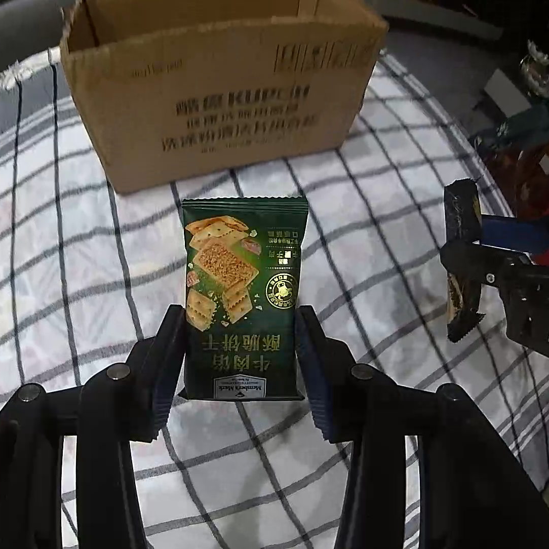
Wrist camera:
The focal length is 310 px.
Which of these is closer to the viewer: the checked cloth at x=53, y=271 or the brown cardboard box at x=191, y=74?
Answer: The brown cardboard box.
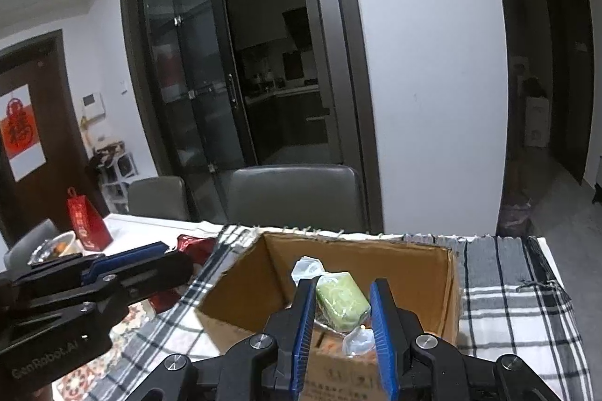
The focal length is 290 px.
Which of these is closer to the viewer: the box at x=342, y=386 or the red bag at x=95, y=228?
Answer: The box.
